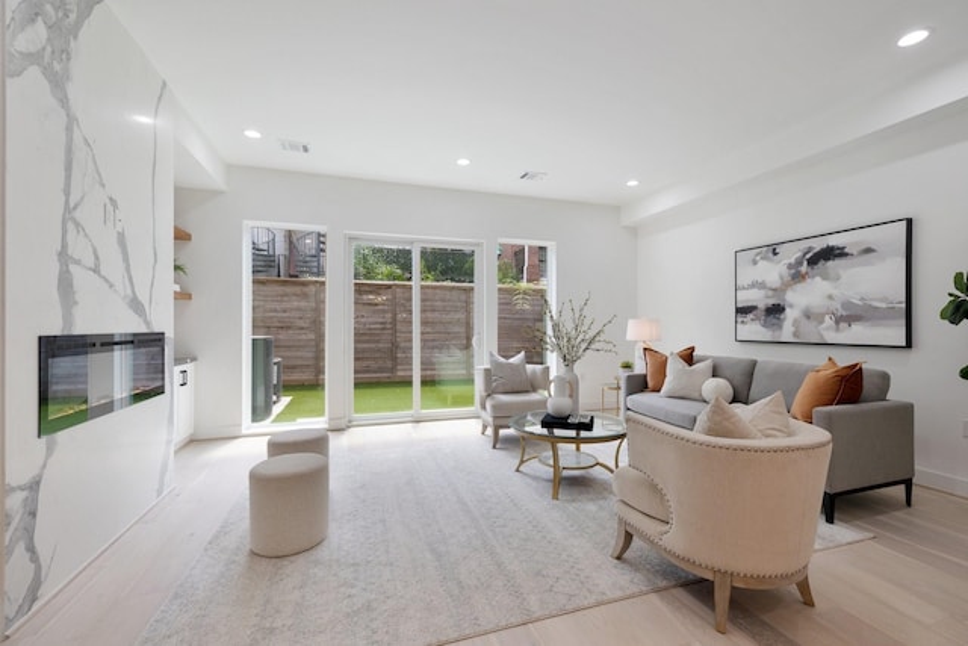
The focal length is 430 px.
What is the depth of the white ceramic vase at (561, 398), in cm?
333.4
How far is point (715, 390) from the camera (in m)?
3.876
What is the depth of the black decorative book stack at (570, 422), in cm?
318.8
